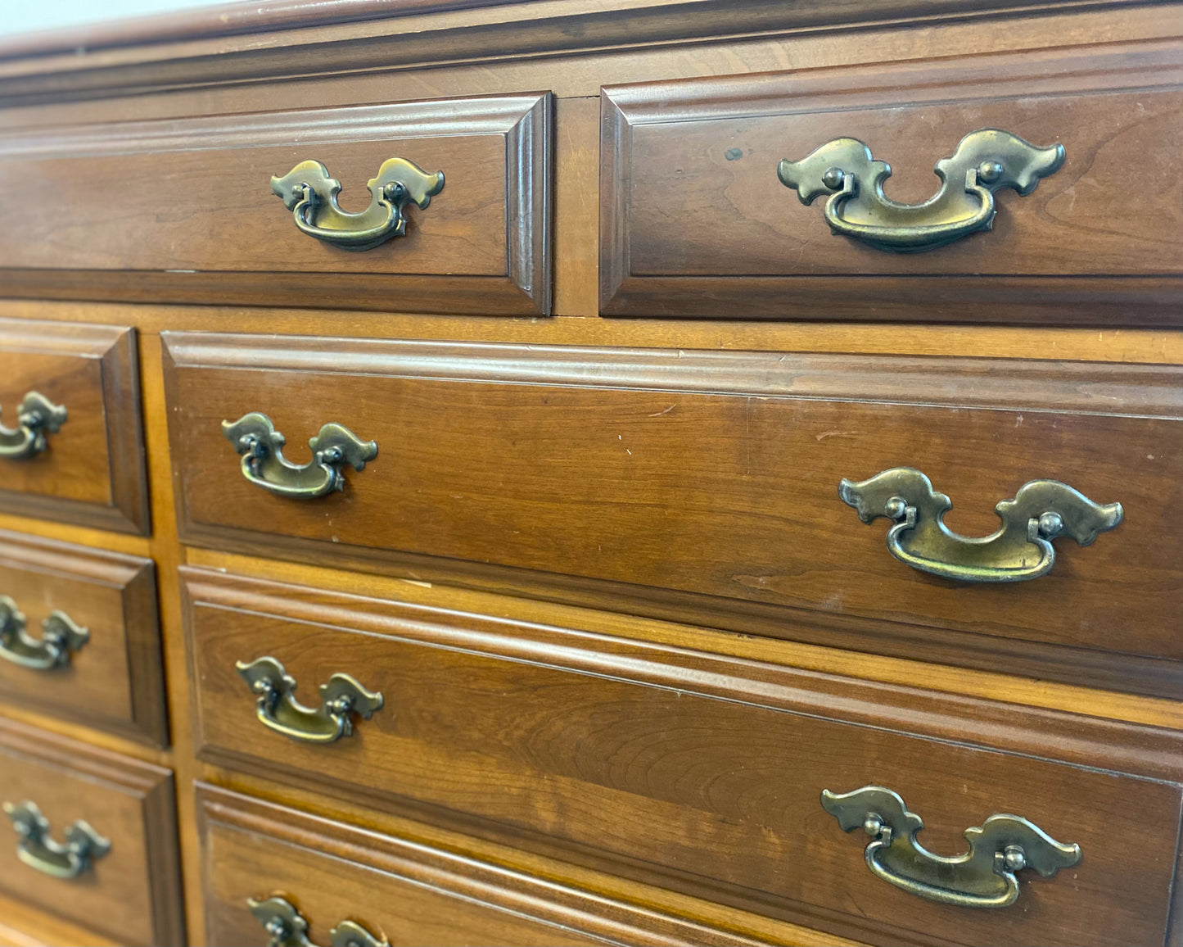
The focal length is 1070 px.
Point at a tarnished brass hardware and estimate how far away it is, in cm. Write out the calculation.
Pixel: (930, 215)
Edges: (781, 183), (1058, 168)
Size in pixels = √((1058 - 781)² + (183 - 168)²) = 277 px
Actual size ≈ 12.4 cm
Depth = focal length × actual size / size in pixels = 1070 × 12.4 / 277 = 47.9 cm
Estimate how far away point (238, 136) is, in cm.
61.0
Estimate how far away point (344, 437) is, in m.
0.602
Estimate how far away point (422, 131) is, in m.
0.565
